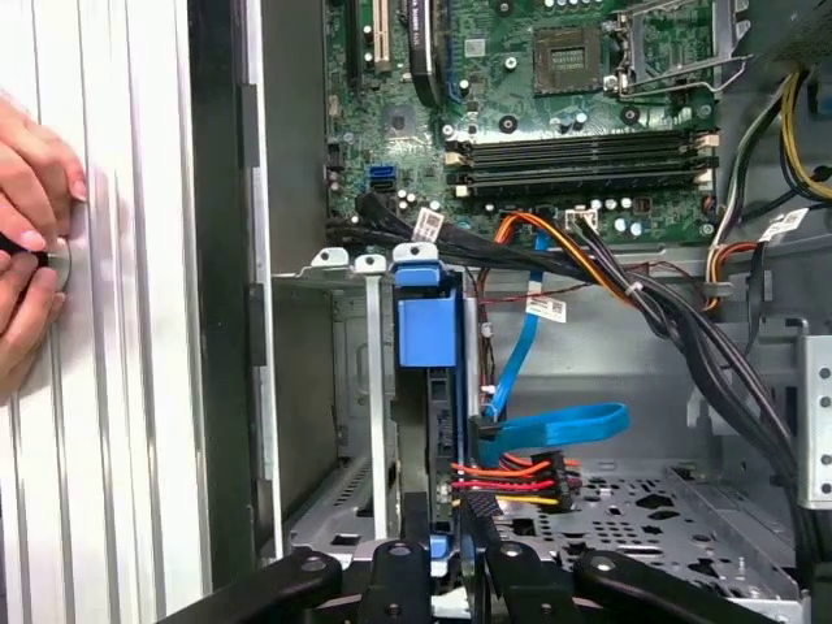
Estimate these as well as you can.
distance from the blue block @ (425,319) to the motherboard @ (475,111)?
(A) 19.5 cm
(B) 10.0 cm
(C) 2.6 cm
(D) 5.1 cm
A
depth of the motherboard
(A) 33.6 cm
(B) 22.1 cm
A
Grasp planning: width of the blue block @ (425,319)?
(A) 1.1 cm
(B) 2.2 cm
B
